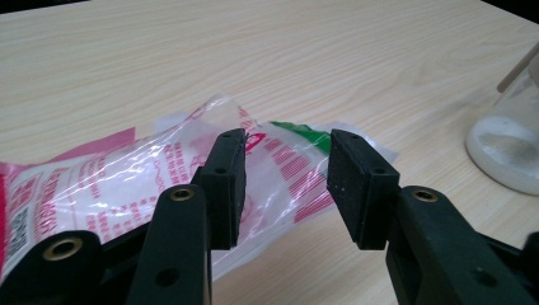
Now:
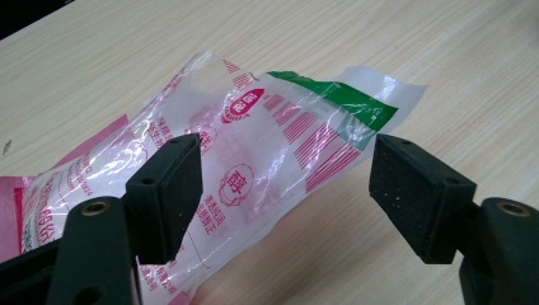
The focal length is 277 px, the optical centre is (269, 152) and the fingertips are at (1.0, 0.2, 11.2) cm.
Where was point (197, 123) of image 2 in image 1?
[206, 153]
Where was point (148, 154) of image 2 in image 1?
[160, 171]
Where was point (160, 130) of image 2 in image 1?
[175, 153]
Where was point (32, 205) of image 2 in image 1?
[29, 195]
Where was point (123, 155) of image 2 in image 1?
[137, 168]
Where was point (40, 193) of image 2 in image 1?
[40, 186]
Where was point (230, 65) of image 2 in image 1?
[243, 111]
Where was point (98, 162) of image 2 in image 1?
[112, 168]
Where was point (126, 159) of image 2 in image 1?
[139, 172]
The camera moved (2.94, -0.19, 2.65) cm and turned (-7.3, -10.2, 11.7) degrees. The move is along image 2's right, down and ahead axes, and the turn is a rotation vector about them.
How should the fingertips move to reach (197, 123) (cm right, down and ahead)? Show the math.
In image 1: (206, 153)
Lens distortion: small
Corrected for the turn = (206, 153) rotated by (7.3, 10.2, -11.7) degrees = (254, 126)
Parallax in x = 254 - 197 = 57 px
Pixels from centre = 254 - 269 = -15 px
Depth = (focal length * move right - pixels from centre * move ahead) / parallax = (277 * 2.94 - (-15) * 2.65) / 57 = (814.38 - (-39.75)) / 57 = 854.13 / 57 = 15.0 cm
Right of the camera = (x - centre x) * depth / focal length = (197 - 269) * 15.0 / 277 = -3.9 cm
Down from the camera = (y - centre y) * depth / focal length = (123 - 152) * 15.0 / 277 = -1.6 cm
Offset = (right, down, depth) - fingertips = (-3.9, -1.6, 15.0) - (1.0, 0.2, 11.2) = (-4.9, -1.8, 3.8) cm
If I closed now, would that point be between the fingertips? no
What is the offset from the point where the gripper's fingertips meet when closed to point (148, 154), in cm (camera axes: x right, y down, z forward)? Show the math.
In image 1: (160, 171)
Lens distortion: small
Corrected for the turn = (160, 171) rotated by (7.3, 10.2, -11.7) degrees = (216, 151)
Parallax in x = 216 - 148 = 68 px
Pixels from centre = 216 - 269 = -53 px
Depth = (focal length * move right - pixels from centre * move ahead) / parallax = (277 * 2.94 - (-53) * 2.65) / 68 = (814.38 - (-140.45)) / 68 = 954.83 / 68 = 14.0 cm
Right of the camera = (x - centre x) * depth / focal length = (148 - 269) * 14.0 / 277 = -6.1 cm
Down from the camera = (y - centre y) * depth / focal length = (154 - 152) * 14.0 / 277 = 0.1 cm
Offset = (right, down, depth) - fingertips = (-6.1, 0.1, 14.0) - (1.0, 0.2, 11.2) = (-7.1, -0.1, 2.8) cm
If I closed now, would that point be between the fingertips? no
